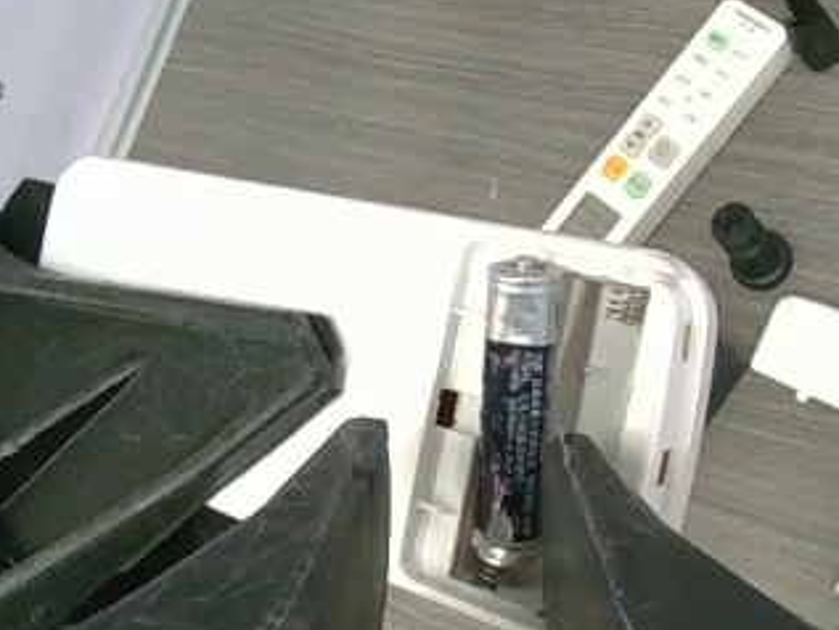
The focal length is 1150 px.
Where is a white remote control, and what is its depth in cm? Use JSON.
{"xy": [686, 120], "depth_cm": 48.8}
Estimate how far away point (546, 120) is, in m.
0.544
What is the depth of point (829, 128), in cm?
48.0
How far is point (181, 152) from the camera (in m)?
0.647
